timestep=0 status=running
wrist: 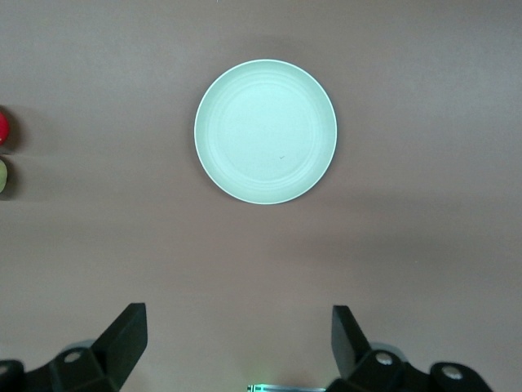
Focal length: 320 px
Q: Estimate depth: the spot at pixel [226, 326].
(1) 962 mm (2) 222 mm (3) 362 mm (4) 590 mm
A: (4)
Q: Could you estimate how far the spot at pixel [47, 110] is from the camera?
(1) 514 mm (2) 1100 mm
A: (1)
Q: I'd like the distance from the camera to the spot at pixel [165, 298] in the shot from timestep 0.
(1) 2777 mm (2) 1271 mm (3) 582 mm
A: (3)
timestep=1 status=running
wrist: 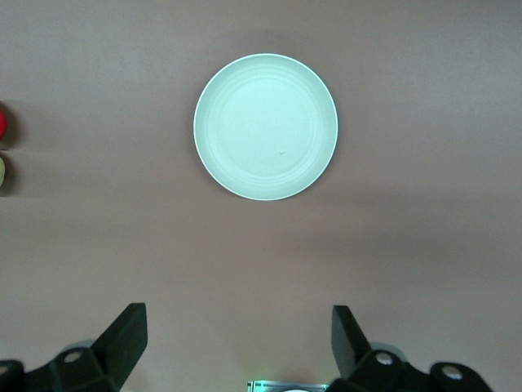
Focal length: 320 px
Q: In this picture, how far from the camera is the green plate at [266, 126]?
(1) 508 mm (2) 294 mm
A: (1)
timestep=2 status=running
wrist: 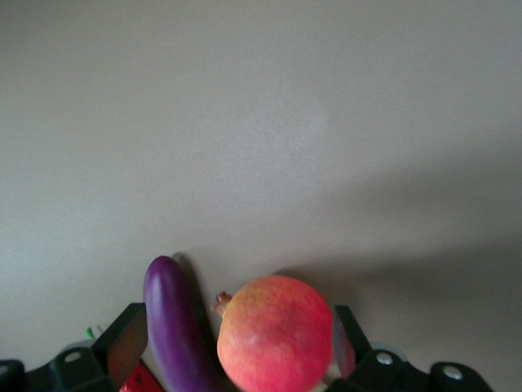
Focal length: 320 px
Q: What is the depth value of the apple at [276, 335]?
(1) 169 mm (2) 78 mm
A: (1)
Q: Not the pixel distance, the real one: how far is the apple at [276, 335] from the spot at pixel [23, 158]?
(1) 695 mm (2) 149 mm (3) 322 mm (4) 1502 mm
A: (3)
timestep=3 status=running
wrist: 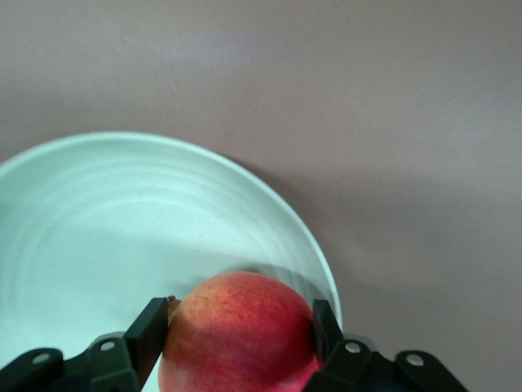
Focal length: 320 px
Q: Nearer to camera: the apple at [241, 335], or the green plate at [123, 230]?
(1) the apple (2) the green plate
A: (1)
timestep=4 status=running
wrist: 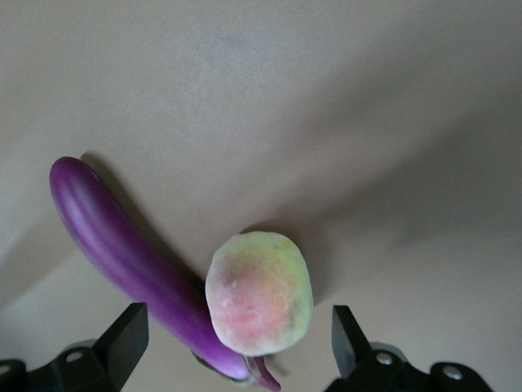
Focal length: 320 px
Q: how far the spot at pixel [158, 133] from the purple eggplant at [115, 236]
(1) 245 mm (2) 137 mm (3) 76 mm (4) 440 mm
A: (3)
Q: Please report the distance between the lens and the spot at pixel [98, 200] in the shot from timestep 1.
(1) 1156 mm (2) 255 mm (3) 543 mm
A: (3)
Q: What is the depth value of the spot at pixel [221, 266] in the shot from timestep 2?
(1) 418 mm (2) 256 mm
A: (2)
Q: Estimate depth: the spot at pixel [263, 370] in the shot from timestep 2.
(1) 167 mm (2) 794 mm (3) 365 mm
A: (1)
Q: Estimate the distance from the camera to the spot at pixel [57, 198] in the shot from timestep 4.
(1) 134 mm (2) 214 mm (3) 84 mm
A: (2)
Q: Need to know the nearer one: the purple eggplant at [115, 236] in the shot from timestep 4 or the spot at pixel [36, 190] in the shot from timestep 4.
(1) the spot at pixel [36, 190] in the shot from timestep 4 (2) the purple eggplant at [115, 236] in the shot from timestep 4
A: (2)
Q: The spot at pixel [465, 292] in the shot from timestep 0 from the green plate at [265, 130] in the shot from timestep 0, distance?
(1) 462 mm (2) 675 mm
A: (1)
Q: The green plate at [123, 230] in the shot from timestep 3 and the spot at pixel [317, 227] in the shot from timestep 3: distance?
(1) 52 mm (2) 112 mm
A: (2)
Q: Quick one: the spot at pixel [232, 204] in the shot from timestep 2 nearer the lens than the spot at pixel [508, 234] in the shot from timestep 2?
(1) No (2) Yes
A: (1)
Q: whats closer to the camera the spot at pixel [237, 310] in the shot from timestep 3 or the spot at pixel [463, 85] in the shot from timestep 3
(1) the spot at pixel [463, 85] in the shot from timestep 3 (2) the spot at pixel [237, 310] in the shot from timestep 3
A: (2)
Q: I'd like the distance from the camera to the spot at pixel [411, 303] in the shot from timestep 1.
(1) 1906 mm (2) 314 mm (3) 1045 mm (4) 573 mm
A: (4)
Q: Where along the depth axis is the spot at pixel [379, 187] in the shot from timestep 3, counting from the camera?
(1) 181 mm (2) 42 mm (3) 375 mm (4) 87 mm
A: (1)
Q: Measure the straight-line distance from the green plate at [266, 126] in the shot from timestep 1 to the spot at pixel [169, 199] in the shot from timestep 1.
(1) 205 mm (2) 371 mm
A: (1)
